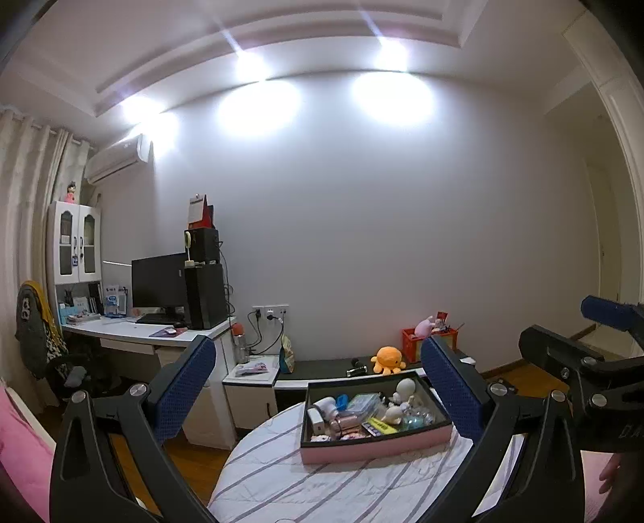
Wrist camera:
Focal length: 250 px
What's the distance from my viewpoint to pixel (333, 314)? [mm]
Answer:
1571 mm.
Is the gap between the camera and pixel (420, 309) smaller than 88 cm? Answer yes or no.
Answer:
No.
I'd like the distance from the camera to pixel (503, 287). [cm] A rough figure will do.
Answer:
151 cm.
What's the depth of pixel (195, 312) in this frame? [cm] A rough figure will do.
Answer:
127 cm.
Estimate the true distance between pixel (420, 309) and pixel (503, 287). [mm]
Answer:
753 mm.
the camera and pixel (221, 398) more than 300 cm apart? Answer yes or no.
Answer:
No.
